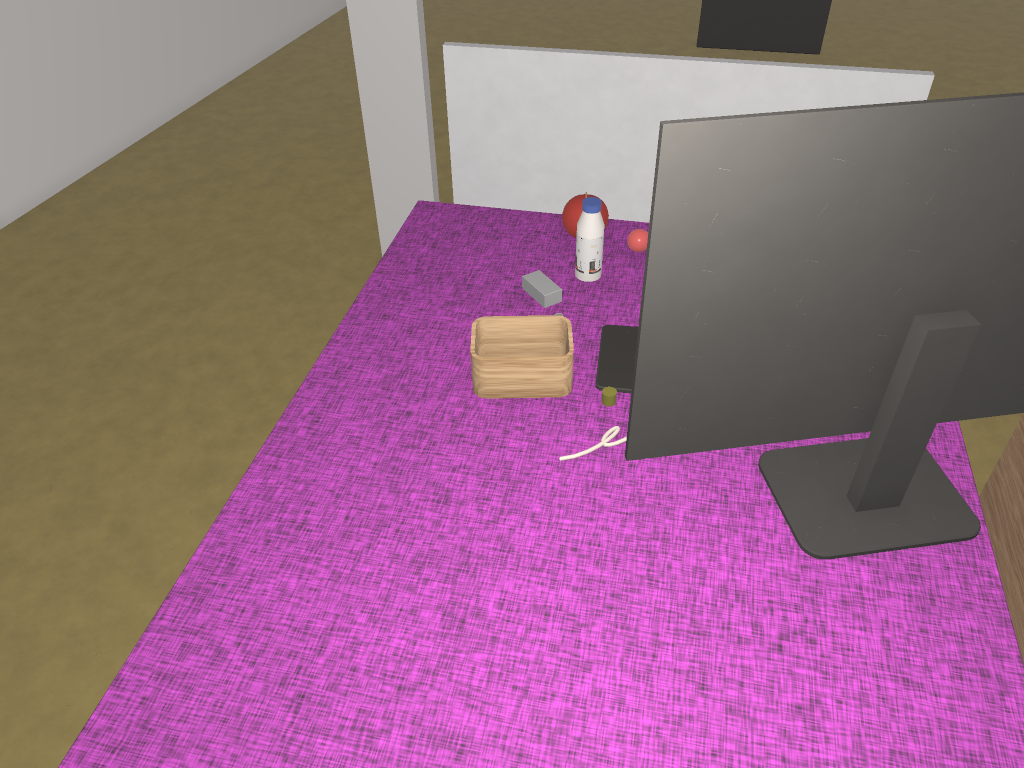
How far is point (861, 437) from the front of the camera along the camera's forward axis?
1076mm

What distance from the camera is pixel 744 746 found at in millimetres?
771

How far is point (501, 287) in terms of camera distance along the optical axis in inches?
53.22

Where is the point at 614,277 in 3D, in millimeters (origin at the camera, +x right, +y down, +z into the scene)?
(172, -178, 1368)

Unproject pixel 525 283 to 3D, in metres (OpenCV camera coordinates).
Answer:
(0.022, -0.164, 1.331)

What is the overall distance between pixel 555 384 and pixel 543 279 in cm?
25.7

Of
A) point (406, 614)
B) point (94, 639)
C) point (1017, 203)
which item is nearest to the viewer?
point (1017, 203)

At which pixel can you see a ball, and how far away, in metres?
[638, 240], 1.398 metres

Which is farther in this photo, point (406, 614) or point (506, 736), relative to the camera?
point (406, 614)

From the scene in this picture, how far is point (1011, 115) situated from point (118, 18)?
3.324 meters

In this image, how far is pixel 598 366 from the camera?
1.182 m

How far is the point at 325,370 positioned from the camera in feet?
3.930

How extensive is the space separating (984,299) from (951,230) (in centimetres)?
10.7

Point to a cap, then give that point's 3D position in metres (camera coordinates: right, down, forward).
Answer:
(609, 396), at (0.133, 0.017, 1.116)

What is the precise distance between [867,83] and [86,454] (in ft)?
6.251

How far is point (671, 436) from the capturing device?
875 millimetres

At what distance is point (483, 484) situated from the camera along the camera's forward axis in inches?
40.35

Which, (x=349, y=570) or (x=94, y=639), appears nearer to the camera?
(x=349, y=570)

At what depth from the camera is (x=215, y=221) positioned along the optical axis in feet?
9.315
